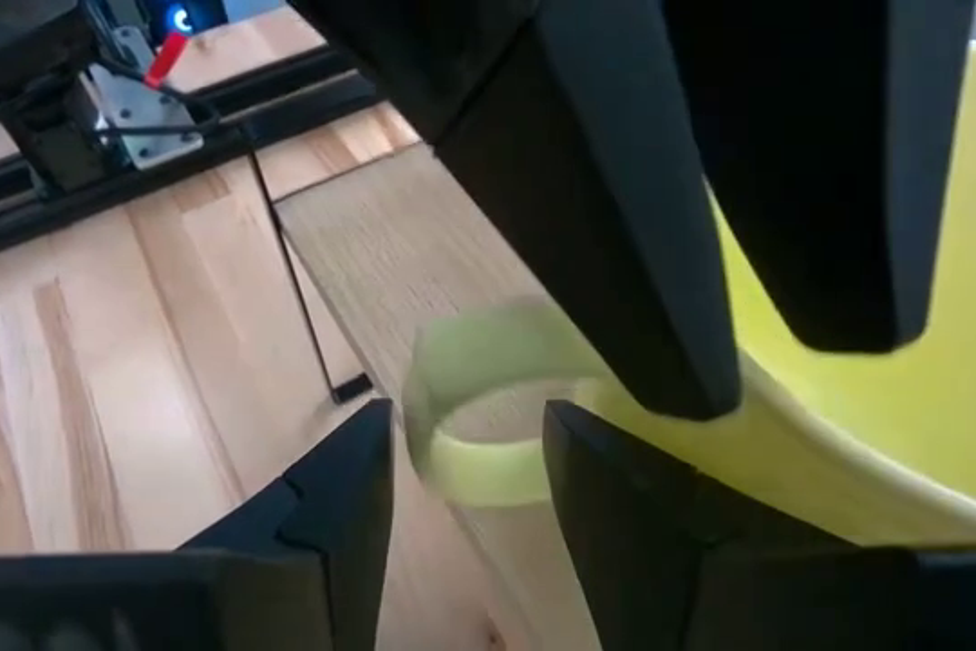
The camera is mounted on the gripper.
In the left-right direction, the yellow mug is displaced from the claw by 38 millimetres right.
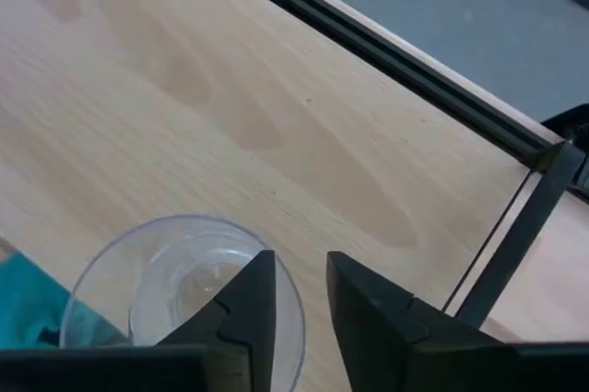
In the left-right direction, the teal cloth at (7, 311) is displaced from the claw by 204 millimetres left.
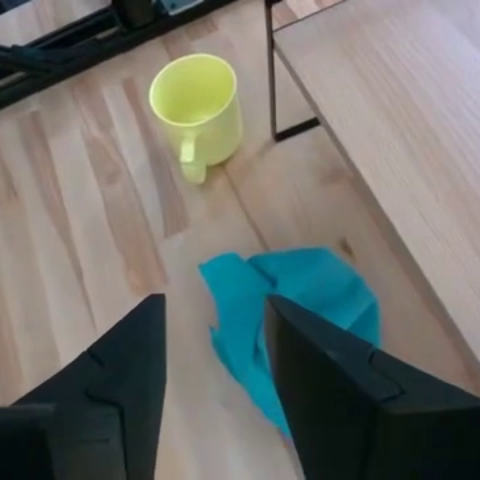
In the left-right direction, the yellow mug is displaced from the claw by 2 millimetres left.
